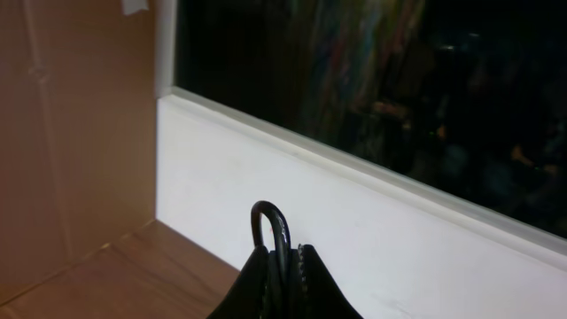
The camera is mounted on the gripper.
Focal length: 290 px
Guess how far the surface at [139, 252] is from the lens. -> 70.4 cm
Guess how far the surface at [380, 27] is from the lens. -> 48.2 cm
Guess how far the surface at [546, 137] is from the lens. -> 43.4 cm
